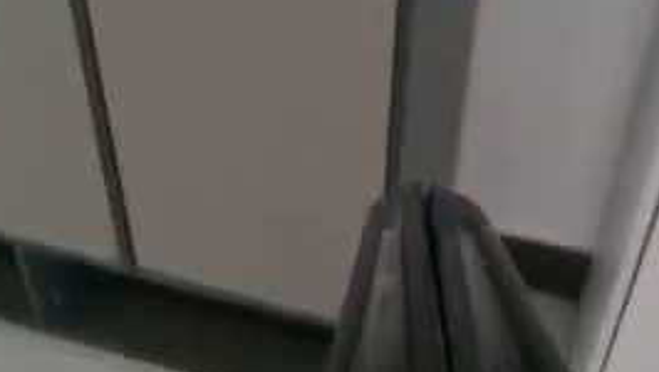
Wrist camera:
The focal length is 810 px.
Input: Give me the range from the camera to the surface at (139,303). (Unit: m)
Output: 0.706 m
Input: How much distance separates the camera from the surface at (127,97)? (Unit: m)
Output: 0.515 m
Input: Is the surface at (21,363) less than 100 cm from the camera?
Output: Yep
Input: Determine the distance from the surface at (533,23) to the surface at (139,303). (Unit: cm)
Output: 40.1 cm
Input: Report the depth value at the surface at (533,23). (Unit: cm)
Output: 62.7 cm
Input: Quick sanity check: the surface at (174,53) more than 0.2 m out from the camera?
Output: Yep
